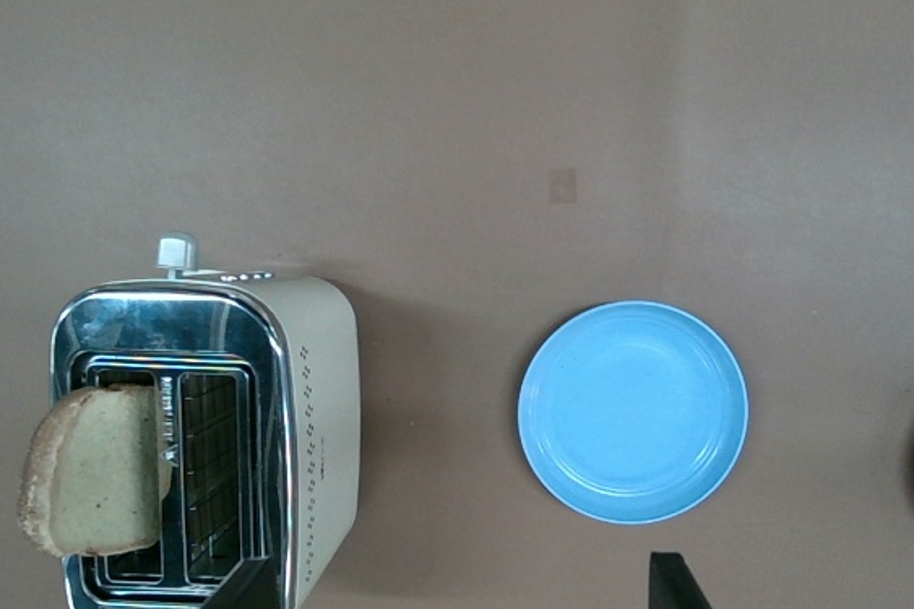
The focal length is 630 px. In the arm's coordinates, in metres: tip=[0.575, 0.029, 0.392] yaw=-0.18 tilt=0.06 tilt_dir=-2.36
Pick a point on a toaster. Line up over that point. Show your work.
Toaster: pixel (247, 356)
Spot straight below the gripper: (511, 339)
Offset right in the image ~ -0.154 m
Offset up in the image ~ 0.021 m, ignoring height (the point only appears below the landing spot because of the viewpoint)
Image right, in the arm's axes = (cos(yaw), sin(yaw)) = (cos(-0.18), sin(-0.18)) = (0.984, -0.179)
Image up, in the arm's axes = (-sin(yaw), cos(yaw)) = (0.179, 0.984)
Move = offset right * image right + offset up * image up = -0.154 * (0.984, -0.179) + 0.021 * (0.179, 0.984) = (-0.148, 0.048) m
Target = tip + move = (0.575, 0.029) + (-0.148, 0.048) = (0.427, 0.077) m
Length of the move = sqrt((-0.148)**2 + 0.048**2) = 0.156 m
Lined up already (within 0.02 m)? 0.156 >= 0.02, so no
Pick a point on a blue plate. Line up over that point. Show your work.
Blue plate: pixel (633, 393)
Spot straight below the gripper: (511, 339)
Offset right in the image ~ 0.108 m
Offset up in the image ~ -0.048 m
Image right, in the arm's axes = (cos(yaw), sin(yaw)) = (cos(-0.18), sin(-0.18)) = (0.984, -0.179)
Image up, in the arm's axes = (-sin(yaw), cos(yaw)) = (0.179, 0.984)
Move = offset right * image right + offset up * image up = 0.108 * (0.984, -0.179) + (-0.048) * (0.179, 0.984) = (0.098, -0.067) m
Target = tip + move = (0.575, 0.029) + (0.098, -0.067) = (0.673, -0.038) m
Length of the move = sqrt(0.098**2 + (-0.067)**2) = 0.119 m
Lined up already (within 0.02 m)? 0.119 >= 0.02, so no
